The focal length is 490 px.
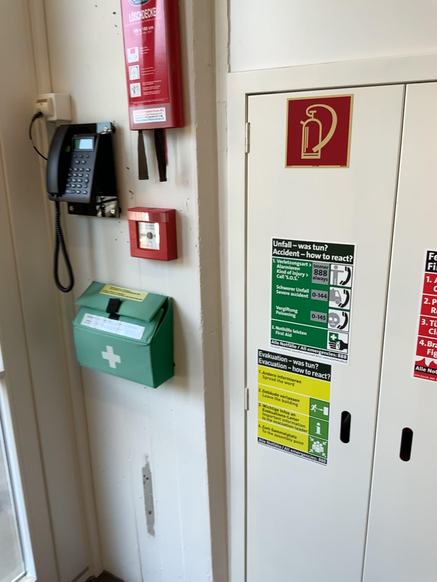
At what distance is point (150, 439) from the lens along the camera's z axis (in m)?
1.55

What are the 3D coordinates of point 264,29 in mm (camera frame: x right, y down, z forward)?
(103, -566, 1079)

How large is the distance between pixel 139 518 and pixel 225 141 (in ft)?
4.25

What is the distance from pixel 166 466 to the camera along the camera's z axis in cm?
155

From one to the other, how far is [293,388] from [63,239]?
821mm

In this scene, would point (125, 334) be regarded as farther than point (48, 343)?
No

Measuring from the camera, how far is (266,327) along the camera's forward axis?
4.13 ft

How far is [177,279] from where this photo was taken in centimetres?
133

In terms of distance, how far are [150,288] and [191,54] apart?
24.5 inches

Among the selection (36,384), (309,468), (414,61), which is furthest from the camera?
(36,384)

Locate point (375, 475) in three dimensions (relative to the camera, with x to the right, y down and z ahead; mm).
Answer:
(387, 467, 1192)

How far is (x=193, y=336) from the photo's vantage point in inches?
53.1

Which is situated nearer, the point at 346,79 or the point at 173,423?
the point at 346,79

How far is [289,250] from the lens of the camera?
1166 millimetres

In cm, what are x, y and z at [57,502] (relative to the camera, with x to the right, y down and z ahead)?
(-55, 74, 166)

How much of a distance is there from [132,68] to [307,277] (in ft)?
2.21

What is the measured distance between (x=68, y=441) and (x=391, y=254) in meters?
1.25

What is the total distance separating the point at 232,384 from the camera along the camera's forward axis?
1.36 metres

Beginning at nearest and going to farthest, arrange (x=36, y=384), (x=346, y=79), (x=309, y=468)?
(x=346, y=79)
(x=309, y=468)
(x=36, y=384)

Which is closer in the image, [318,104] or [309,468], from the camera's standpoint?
[318,104]

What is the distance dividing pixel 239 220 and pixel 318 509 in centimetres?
80

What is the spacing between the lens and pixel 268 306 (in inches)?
48.8

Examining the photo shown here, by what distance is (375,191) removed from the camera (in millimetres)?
1021
